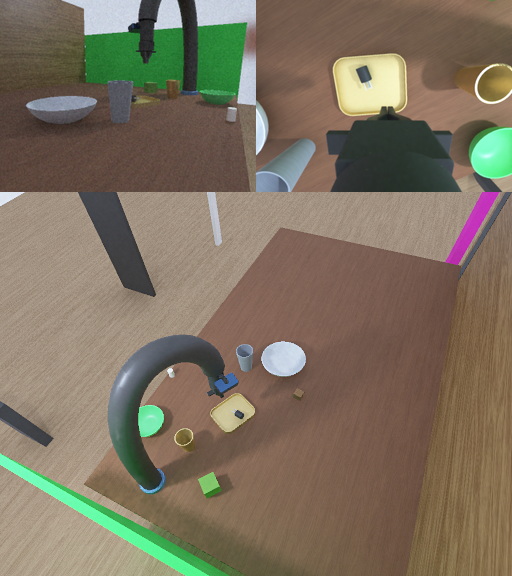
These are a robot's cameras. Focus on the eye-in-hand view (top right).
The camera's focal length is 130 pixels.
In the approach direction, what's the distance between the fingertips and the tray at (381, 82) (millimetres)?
160
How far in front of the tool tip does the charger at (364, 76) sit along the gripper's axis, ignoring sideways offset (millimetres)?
132
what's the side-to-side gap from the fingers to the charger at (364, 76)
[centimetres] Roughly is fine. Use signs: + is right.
-4
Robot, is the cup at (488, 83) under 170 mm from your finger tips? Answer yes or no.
no
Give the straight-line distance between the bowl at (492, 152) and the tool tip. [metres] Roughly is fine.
0.38
